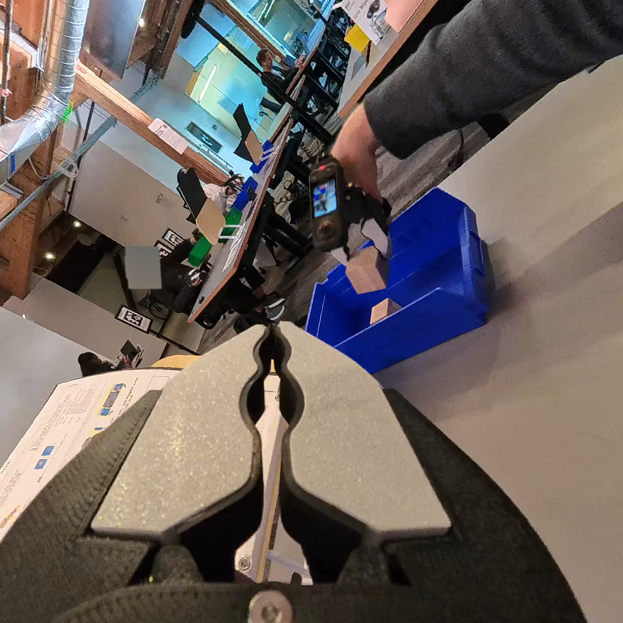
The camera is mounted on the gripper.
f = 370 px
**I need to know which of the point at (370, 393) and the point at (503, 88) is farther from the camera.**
the point at (503, 88)

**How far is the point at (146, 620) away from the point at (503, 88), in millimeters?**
about 528 mm

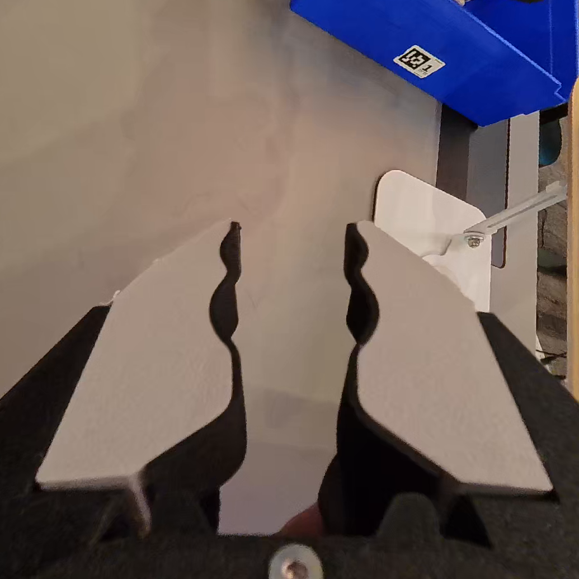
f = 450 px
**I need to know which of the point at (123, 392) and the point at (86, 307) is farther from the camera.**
the point at (86, 307)

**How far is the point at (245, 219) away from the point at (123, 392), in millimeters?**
about 273 mm

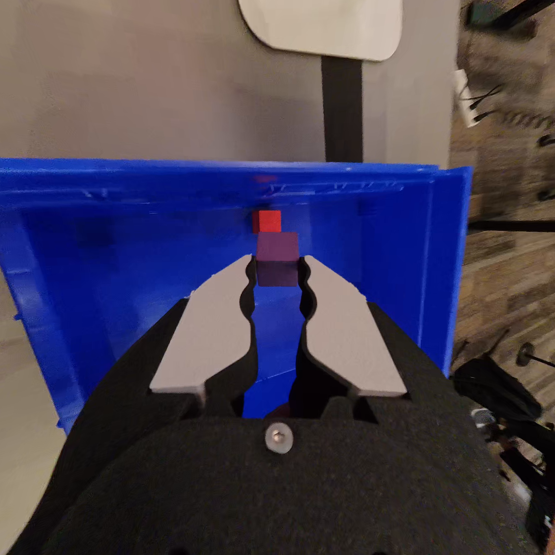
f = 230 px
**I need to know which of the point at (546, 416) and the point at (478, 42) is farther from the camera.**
the point at (546, 416)

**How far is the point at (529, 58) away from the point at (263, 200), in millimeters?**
about 2251 mm

